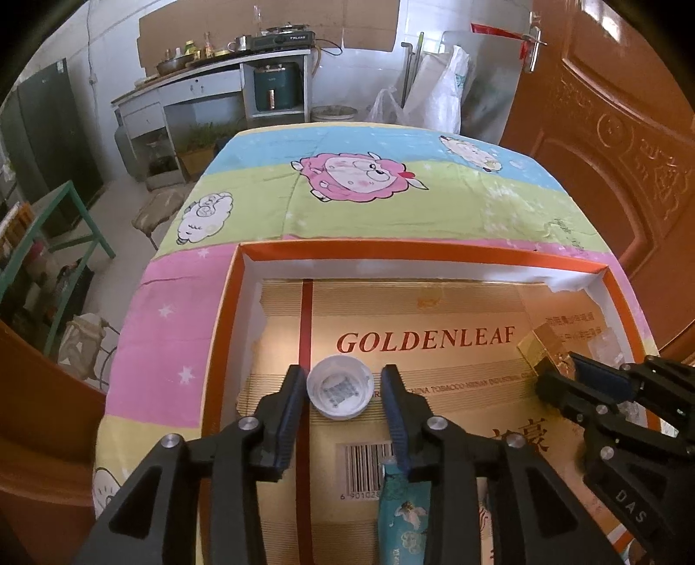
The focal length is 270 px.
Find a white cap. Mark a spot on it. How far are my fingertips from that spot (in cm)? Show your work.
Where the fingertips would meet: at (344, 373), depth ≈ 13.1 cm
White cap: at (339, 383), depth ≈ 11.8 cm
Ahead = object depth - fingertip depth = 11.8 - 13.1 = -1.3 cm
Right of the fingertips ≈ -0.3 cm
Down from the fingertips ≈ 0.1 cm
Total distance = √(ahead² + right² + down²) = √((-1.3)² + (-0.3)² + 0.1²) = 1.3 cm
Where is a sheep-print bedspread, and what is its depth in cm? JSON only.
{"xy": [307, 179], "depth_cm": 23.6}
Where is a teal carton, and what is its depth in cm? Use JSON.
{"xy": [404, 503], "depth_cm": 8.4}
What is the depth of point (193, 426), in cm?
11.1
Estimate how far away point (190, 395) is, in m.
0.12
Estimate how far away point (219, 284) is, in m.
0.16
